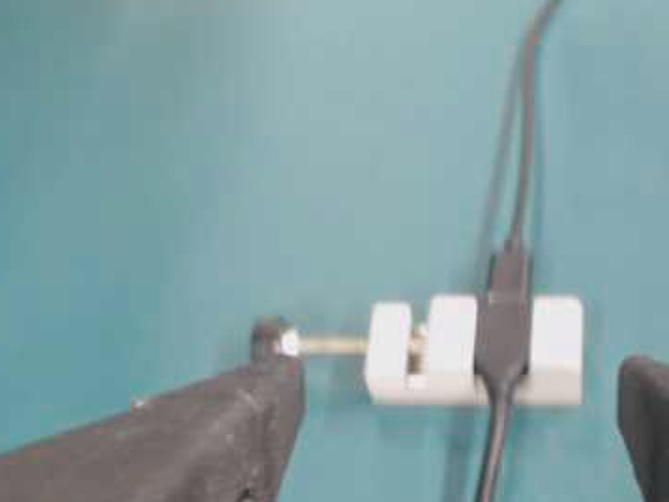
How far is the surface at column 544, row 435 from where the picture was taken? Roughly is fine. Use a full sentence.
The camera is separated from the surface at column 544, row 435 by 36 centimetres.
How far into the scene is the surface at column 555, row 310, counting from the camera? Roughly is fine. Use a full sentence.
The range from the camera to the surface at column 555, row 310 is 35 centimetres.
Along the viewing direction, how far away is the surface at column 57, row 349? Roughly is fine. Use a full sentence.
In this image, the depth of the surface at column 57, row 349 is roughly 42 centimetres.
